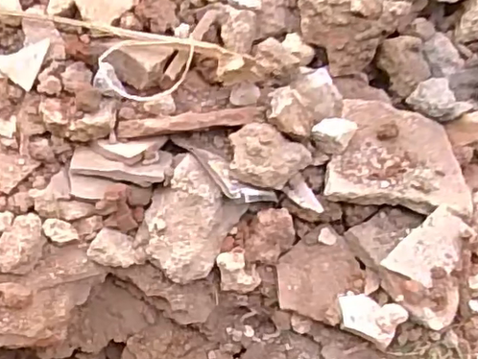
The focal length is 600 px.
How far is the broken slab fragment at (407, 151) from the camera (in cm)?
45.3
